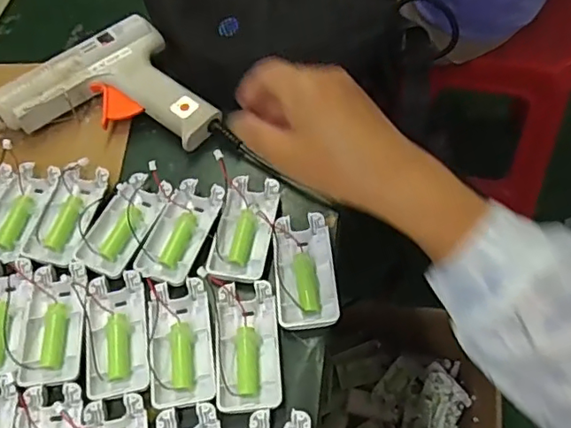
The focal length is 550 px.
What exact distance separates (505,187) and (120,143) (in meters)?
0.797

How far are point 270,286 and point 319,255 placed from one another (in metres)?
0.048

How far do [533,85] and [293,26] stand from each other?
56.8cm

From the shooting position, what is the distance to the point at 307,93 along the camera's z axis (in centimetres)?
33.3

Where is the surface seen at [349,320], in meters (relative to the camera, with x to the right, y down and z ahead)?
(0.116, 0.194, 1.003)

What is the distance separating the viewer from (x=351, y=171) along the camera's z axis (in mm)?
332

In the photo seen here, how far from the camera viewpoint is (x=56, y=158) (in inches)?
20.06

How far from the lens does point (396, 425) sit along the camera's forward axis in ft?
3.040

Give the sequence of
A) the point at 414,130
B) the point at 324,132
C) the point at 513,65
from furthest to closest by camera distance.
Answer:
the point at 513,65
the point at 414,130
the point at 324,132

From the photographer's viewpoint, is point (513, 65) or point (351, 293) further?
point (351, 293)

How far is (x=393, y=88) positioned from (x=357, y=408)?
2.144 feet

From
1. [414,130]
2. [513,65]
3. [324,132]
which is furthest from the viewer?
[513,65]

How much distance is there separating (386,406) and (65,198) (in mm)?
683

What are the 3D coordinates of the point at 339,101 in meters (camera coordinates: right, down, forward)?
(0.033, -0.068, 0.333)

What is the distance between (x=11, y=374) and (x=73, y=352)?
44mm

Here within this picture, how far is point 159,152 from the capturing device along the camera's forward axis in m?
0.514

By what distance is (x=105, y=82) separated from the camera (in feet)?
1.721

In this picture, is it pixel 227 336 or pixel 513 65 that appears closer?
pixel 227 336

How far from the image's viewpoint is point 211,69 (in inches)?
19.99

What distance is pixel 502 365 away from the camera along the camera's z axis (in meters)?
0.332

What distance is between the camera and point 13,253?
45.6cm

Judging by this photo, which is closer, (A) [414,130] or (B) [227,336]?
(B) [227,336]

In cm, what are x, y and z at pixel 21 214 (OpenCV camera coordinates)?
(-22.8, 0.0, 47.7)
